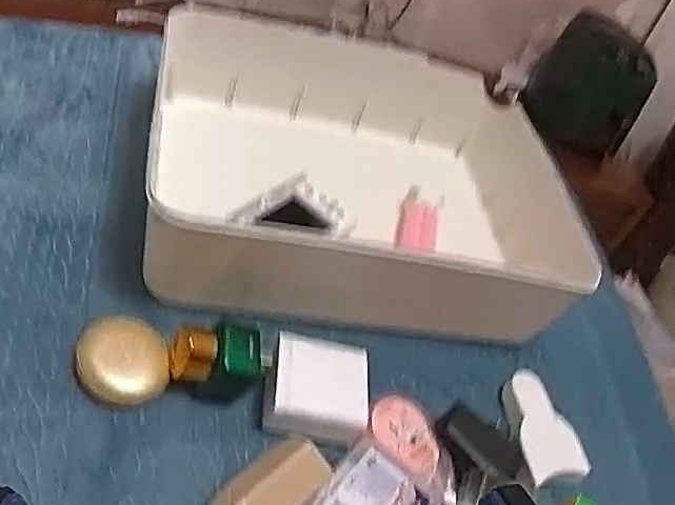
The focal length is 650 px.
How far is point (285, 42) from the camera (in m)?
0.487
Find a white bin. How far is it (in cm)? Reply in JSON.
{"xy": [356, 291], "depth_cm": 38.4}
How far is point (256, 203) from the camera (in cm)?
43.2
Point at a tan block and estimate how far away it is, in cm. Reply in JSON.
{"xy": [272, 481], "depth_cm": 30.0}
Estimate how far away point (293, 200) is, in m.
0.443
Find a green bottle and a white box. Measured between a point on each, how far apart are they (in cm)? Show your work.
Green bottle: pixel (235, 355), depth ≈ 34.3 cm
White box: pixel (319, 383), depth ≈ 35.4 cm
Difference across the image ≈ 4.9 cm
Depth difference = 35.4 - 34.3 = 1.1 cm
Total distance = sqrt(difference across the image^2 + depth difference^2) = sqrt(4.9^2 + 1.1^2) = 5.0 cm
